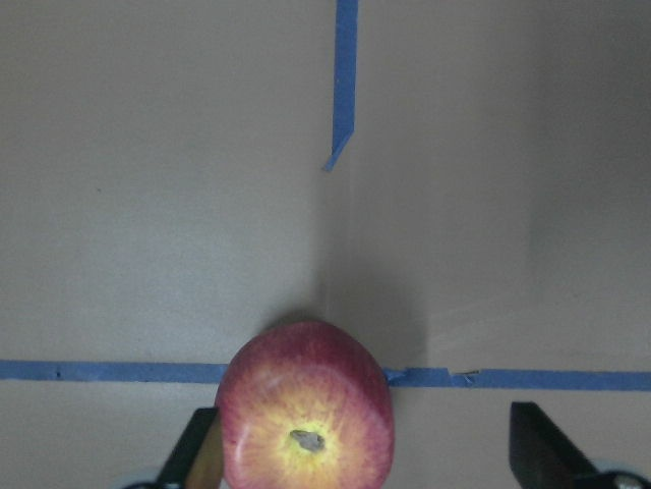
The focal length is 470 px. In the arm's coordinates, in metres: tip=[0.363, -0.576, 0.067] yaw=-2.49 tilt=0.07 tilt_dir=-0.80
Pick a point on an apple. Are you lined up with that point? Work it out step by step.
Apple: at (303, 397)
Going straight down, the gripper lands at: (361, 405)
Error right in the picture ~ -0.021 m
Error up in the picture ~ 0.004 m
Picture right, in the arm's axes = (cos(yaw), sin(yaw)) = (cos(-2.49), sin(-2.49)) = (-0.795, -0.606)
Picture up, in the arm's axes = (-sin(yaw), cos(yaw)) = (0.606, -0.795)
Move = error right * picture right + error up * picture up = -0.021 * (-0.795, -0.606) + 0.004 * (0.606, -0.795) = (0.019, 0.010) m
Goal = tip + move = (0.363, -0.576) + (0.019, 0.010) = (0.382, -0.566) m
Distance to move = sqrt(0.019**2 + 0.010**2) = 0.021 m
Lined up (within 0.02 m)? 0.021 >= 0.02, so no
